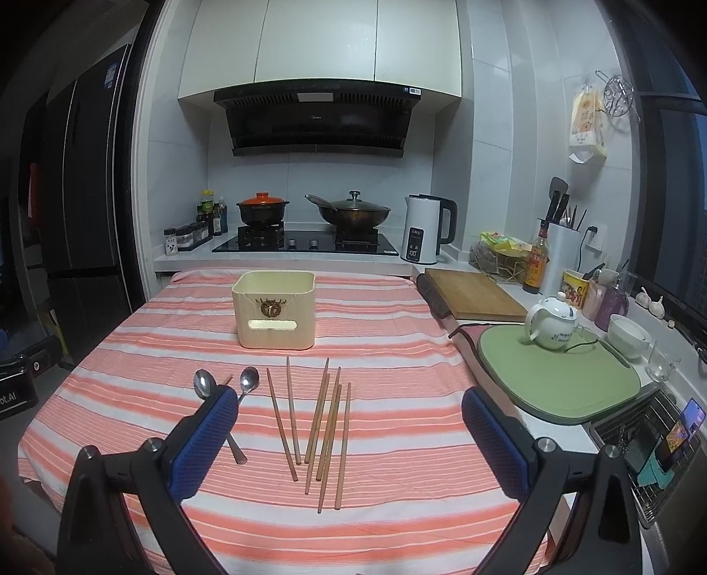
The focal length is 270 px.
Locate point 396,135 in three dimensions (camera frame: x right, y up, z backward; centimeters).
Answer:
(22.7, 82.0, -110.8)

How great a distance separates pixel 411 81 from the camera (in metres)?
0.81

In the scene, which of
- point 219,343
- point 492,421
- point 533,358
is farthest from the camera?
point 219,343

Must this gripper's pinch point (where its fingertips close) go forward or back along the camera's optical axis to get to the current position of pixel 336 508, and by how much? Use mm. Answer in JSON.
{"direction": "forward", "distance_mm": 115}

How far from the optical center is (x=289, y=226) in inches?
55.83

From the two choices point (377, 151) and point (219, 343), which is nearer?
point (219, 343)

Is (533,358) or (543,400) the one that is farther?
(533,358)

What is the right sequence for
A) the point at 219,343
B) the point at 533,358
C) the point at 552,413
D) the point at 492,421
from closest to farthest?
the point at 492,421 < the point at 552,413 < the point at 533,358 < the point at 219,343

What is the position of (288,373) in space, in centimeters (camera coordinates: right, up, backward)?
(-10.6, -11.9, -46.3)

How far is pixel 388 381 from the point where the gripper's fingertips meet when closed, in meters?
0.35

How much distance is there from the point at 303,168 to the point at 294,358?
1.15 m

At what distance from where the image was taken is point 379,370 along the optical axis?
1.601ft

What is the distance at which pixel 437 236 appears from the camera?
2.962ft

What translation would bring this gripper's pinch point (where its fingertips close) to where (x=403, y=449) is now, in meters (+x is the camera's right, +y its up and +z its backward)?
(0.073, -0.160, -0.200)

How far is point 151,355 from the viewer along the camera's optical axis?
18.08 inches

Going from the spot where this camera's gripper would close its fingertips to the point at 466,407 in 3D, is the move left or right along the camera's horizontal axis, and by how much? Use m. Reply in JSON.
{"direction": "right", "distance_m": 0.050}

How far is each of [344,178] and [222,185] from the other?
0.68 m

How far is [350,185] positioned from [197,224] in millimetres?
804

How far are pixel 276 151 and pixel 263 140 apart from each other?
0.348ft

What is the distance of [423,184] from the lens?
1.35 m

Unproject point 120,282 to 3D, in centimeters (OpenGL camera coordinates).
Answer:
(-96.2, 9.6, -84.3)

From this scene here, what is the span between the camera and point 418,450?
0.33 metres

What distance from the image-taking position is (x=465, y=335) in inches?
19.57

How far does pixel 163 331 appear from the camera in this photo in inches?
21.22

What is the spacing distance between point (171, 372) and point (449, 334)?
1.860 ft

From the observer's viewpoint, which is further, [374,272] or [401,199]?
[401,199]

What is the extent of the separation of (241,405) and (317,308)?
0.36 meters
